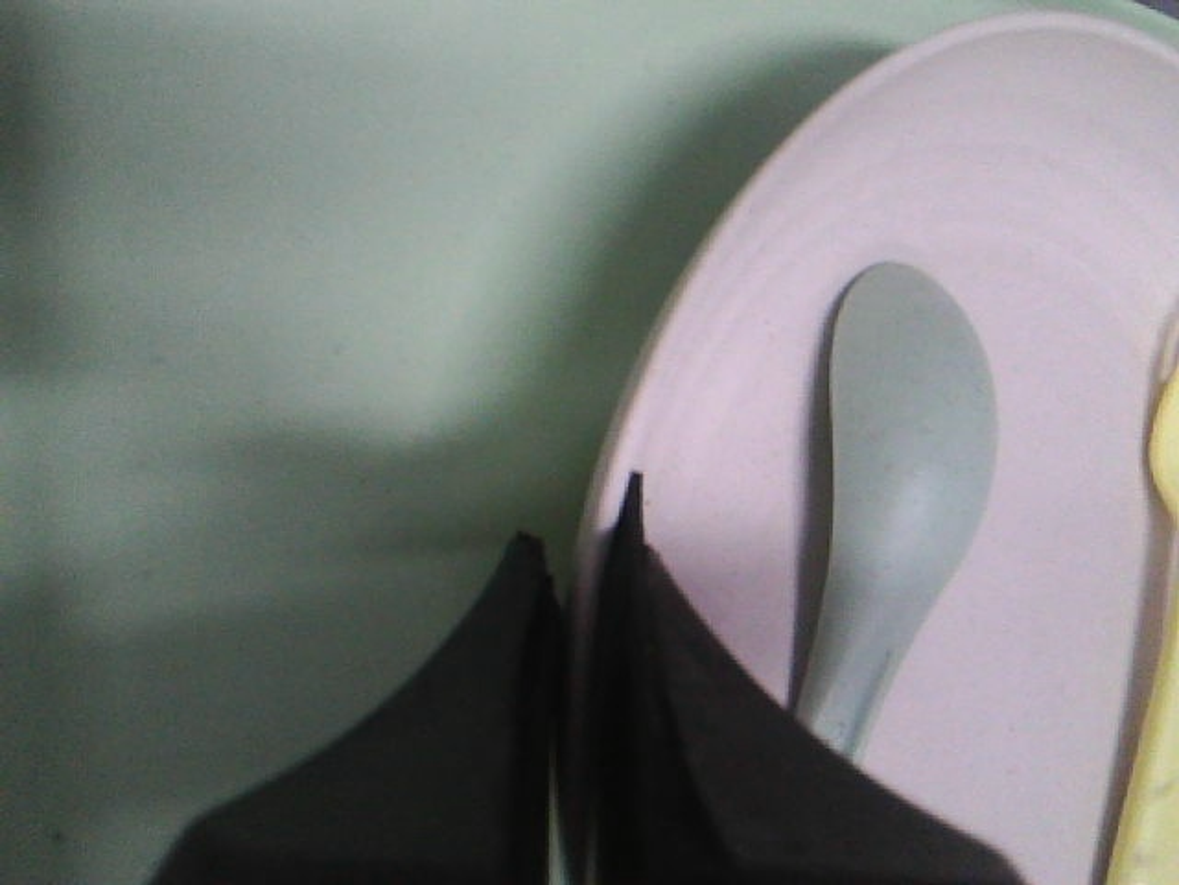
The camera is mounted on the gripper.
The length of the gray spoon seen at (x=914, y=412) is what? About 3.2 in, I think.
